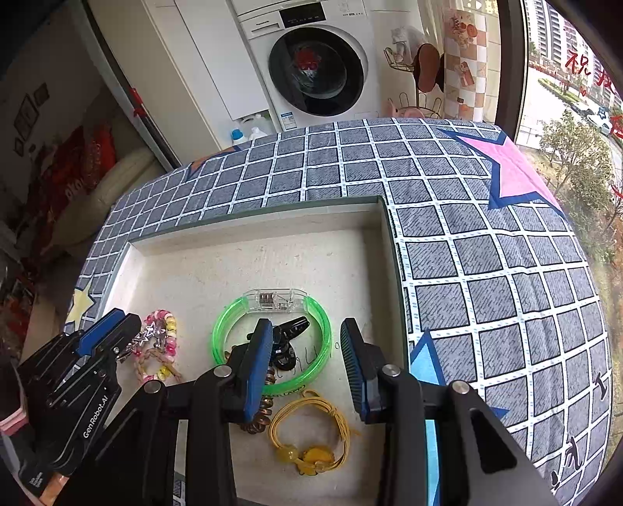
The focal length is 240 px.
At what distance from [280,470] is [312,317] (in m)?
0.111

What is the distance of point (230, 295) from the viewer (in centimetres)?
19.2

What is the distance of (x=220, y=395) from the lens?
0.217 feet

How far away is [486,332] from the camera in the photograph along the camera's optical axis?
0.125 metres

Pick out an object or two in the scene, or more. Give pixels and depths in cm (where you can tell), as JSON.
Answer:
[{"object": "clear clasp", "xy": [273, 302]}, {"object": "small black hair clip", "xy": [290, 327], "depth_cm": 14.9}, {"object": "shallow cream-lined rectangular tray", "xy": [382, 219]}, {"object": "brown spiral hair tie", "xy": [261, 419]}]

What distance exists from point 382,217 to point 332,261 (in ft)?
0.168

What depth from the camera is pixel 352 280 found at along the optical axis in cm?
17.2

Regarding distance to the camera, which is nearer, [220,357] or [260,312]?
[220,357]

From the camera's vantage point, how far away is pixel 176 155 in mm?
942

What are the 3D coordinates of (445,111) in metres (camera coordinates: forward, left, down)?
(0.675, -0.552, -0.604)

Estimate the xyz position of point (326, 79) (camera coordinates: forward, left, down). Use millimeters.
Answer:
(855, -101, -856)

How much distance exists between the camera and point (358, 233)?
19.3cm

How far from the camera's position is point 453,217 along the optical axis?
179 millimetres

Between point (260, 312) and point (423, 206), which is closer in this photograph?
point (260, 312)

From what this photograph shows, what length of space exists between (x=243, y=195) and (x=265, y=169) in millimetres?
49

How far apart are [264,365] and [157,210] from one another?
0.337 meters

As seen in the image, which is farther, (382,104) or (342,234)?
(382,104)

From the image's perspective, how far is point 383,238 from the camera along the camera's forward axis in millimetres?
174
